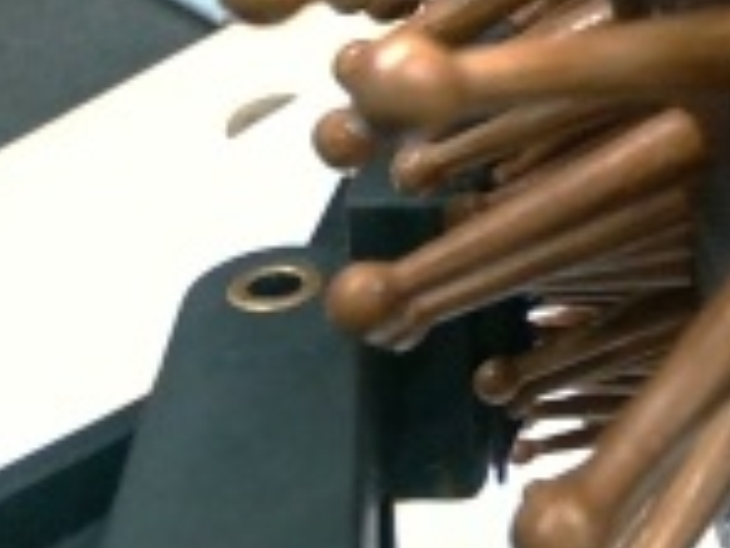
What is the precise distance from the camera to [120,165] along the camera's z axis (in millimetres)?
531

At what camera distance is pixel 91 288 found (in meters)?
0.46

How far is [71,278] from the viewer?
1.530ft

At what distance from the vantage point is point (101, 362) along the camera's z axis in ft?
1.42

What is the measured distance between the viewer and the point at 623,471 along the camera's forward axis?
2.36 inches

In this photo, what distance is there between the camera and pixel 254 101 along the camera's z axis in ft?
1.83

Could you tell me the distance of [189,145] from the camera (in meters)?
0.54

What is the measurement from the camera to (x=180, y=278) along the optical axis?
0.46 m

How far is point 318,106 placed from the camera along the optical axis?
0.54 m
